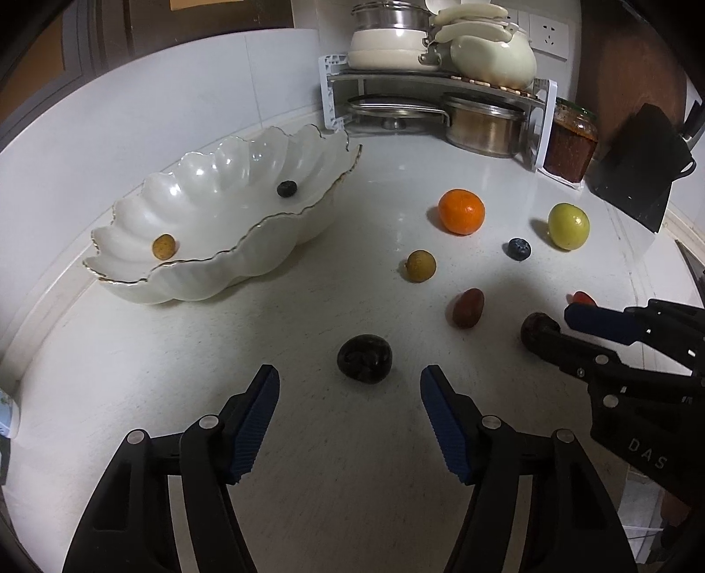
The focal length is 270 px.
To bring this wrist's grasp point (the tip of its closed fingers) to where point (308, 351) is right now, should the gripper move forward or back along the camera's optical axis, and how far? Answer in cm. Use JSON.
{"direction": "forward", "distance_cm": 3.3}

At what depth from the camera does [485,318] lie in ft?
0.56

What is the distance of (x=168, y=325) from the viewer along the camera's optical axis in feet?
0.61

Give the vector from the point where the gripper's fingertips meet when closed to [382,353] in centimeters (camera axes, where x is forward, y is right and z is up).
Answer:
(0.8, 1.8, 0.7)

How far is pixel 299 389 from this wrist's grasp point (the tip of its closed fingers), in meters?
0.04

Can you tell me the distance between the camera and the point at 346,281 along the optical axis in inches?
7.87

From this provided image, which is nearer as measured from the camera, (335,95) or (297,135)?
(297,135)

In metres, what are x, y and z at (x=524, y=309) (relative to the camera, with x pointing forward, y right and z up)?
(0.170, 0.129, -0.008)

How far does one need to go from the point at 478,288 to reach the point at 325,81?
1.462ft

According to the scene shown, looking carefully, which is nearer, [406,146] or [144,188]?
[144,188]

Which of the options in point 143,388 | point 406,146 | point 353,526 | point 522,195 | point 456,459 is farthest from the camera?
point 406,146

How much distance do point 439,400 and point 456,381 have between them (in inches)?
2.29

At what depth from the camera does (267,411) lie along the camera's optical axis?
0.09 meters

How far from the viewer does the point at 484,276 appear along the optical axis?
194 mm

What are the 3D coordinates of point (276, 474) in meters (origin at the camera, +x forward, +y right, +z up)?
(0.116, -0.038, -0.091)

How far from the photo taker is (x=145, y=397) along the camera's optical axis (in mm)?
143

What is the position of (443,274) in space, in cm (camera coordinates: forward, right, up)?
(19.8, 7.2, 1.9)

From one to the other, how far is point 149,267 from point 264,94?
36.0cm

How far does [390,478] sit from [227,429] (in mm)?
88

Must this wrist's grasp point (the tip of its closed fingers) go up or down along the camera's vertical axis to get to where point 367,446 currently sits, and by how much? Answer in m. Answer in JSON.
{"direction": "down", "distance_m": 0.041}

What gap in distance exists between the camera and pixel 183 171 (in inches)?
11.03

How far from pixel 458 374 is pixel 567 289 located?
0.456 feet

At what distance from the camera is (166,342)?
0.17 meters

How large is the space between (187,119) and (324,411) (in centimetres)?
41.4

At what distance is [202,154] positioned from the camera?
0.29 meters

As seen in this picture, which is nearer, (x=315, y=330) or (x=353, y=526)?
(x=353, y=526)

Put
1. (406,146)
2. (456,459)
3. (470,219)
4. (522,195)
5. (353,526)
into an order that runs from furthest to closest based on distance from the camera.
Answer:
(406,146), (522,195), (470,219), (353,526), (456,459)
